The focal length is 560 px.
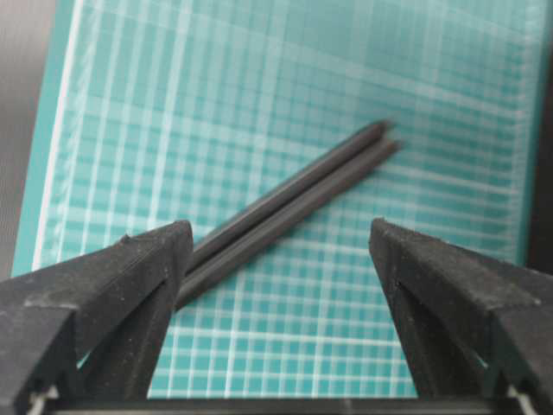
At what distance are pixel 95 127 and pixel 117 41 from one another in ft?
0.130

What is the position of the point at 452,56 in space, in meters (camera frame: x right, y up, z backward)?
(0.100, 0.089, -0.315)

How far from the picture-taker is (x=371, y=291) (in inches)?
12.00

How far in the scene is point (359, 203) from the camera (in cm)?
29.9

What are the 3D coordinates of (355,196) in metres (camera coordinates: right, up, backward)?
(0.044, 0.010, -0.298)

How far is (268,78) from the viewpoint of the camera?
27.7cm

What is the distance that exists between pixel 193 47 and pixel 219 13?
2.2cm

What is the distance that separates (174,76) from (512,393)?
0.215 meters

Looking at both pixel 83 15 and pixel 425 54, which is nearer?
pixel 83 15

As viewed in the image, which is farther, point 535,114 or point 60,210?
point 535,114

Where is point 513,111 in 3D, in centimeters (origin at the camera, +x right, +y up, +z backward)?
(14.3, 6.2, -33.4)

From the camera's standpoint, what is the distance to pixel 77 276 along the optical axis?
0.329ft

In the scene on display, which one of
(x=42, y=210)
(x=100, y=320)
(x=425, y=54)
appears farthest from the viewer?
(x=425, y=54)

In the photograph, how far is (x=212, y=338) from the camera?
0.274m

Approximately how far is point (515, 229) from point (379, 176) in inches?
3.95

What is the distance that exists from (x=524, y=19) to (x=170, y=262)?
0.955 ft

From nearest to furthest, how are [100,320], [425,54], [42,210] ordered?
[100,320] → [42,210] → [425,54]

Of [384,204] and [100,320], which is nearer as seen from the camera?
[100,320]

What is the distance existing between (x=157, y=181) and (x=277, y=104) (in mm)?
71

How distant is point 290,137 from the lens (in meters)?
0.284

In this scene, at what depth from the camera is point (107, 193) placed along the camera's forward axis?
25.2cm

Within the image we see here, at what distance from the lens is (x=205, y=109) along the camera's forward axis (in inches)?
10.49

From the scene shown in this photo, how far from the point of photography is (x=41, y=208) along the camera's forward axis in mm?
244
